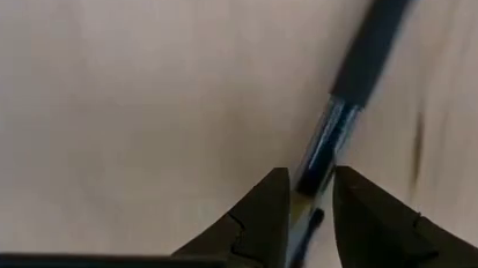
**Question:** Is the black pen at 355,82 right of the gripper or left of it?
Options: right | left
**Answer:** right

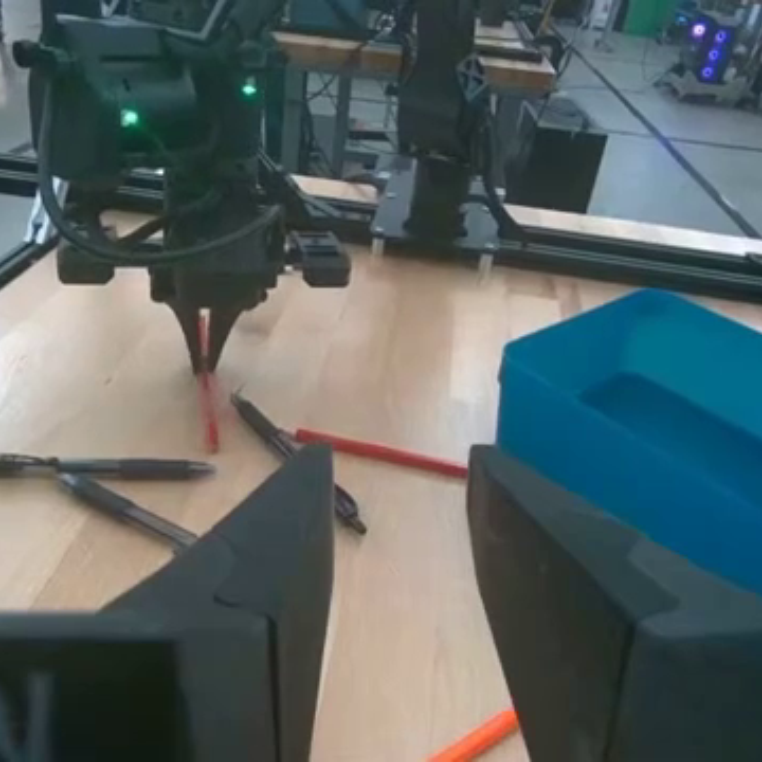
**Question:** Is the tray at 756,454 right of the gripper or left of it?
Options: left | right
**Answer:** right

